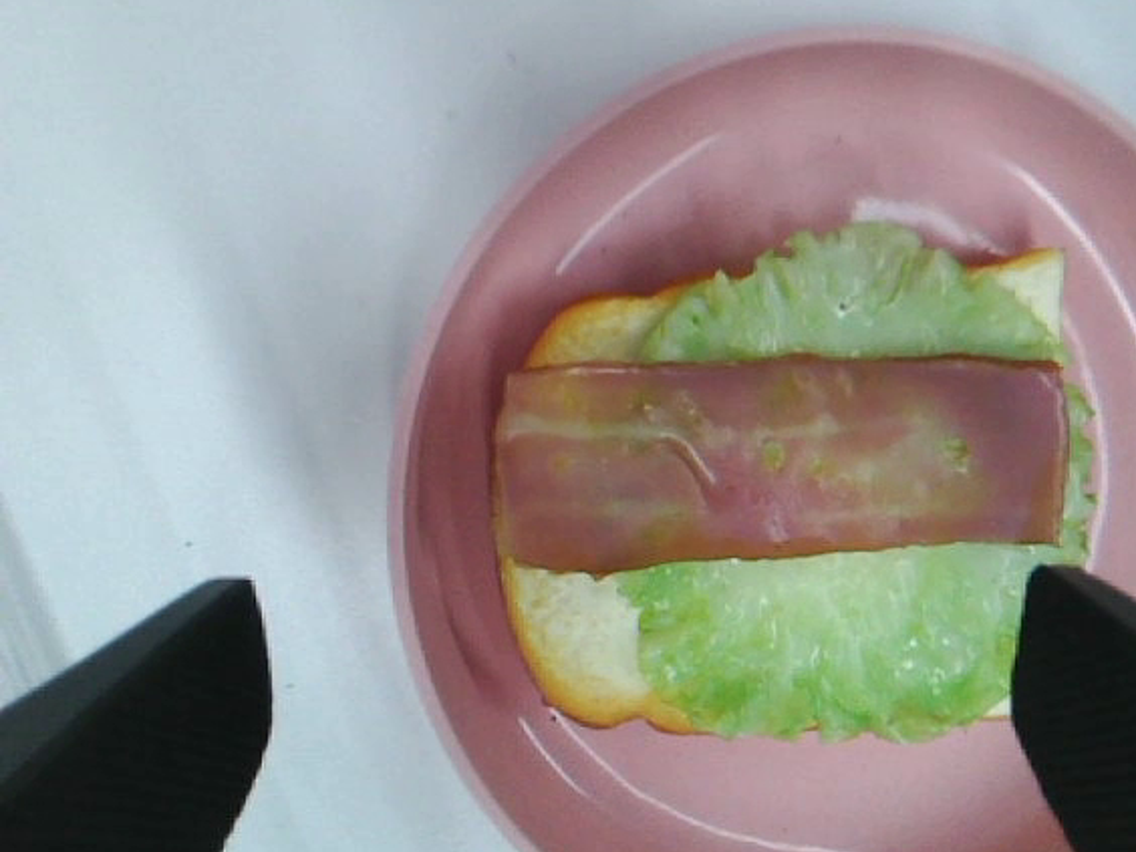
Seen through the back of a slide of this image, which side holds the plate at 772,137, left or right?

left

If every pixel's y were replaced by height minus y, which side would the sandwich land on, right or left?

right

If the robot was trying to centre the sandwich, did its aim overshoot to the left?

yes

